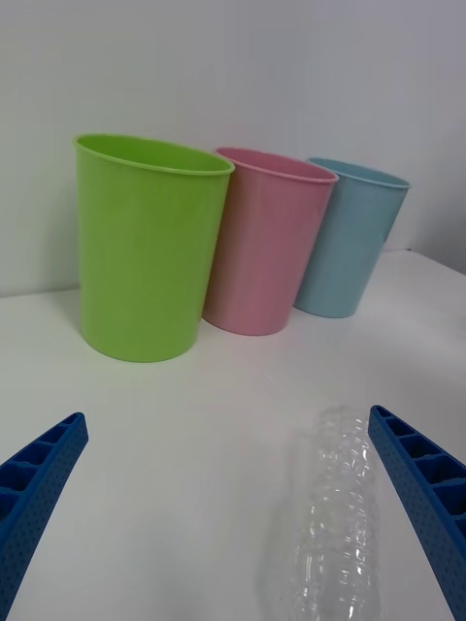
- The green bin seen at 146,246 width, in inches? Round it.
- Approximately 6 inches
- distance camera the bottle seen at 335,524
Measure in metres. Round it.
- Approximately 0.29 metres
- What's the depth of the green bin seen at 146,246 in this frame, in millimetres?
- Approximately 374 millimetres
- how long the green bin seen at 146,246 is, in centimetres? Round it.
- Approximately 27 centimetres
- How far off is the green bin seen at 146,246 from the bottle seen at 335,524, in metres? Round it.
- Approximately 0.29 metres
